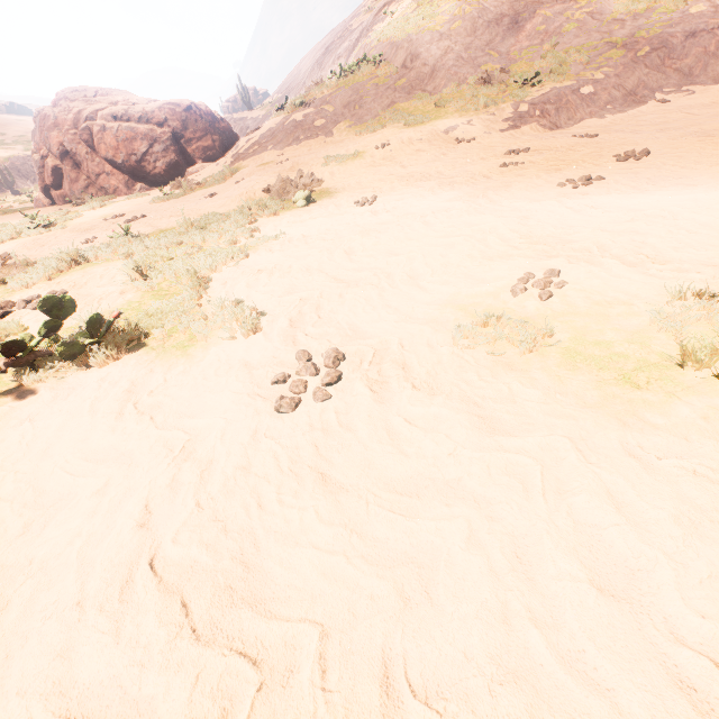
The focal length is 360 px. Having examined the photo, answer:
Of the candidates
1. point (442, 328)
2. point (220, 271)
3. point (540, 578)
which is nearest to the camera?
point (540, 578)

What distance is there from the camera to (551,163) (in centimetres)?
757

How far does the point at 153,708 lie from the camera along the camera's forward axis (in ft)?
3.93

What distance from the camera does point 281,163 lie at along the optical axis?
1251cm

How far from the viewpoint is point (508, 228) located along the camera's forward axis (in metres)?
4.67

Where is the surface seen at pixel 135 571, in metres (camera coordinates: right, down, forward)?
(-1.00, 0.94, 1.60)

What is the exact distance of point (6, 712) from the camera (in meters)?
1.23

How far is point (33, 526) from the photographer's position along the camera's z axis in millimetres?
1897

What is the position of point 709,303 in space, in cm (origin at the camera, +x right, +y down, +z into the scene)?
(241, -38, 247)

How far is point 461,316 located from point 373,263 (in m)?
1.73

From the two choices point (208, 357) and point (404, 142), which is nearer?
point (208, 357)

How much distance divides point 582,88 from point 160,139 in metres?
16.9

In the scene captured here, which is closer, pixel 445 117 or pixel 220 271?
pixel 220 271

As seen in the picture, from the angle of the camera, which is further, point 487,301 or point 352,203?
point 352,203

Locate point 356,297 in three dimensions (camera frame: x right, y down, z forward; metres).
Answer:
(-0.03, -0.63, 3.61)

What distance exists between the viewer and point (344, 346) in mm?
2838

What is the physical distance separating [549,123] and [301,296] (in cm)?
1228

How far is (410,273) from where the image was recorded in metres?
3.98

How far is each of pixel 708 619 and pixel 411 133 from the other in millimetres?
12588

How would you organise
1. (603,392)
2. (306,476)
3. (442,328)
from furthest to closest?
(442,328) > (603,392) > (306,476)

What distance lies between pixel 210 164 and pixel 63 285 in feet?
45.5

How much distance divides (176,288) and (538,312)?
171 inches

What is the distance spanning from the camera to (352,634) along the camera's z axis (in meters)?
1.27
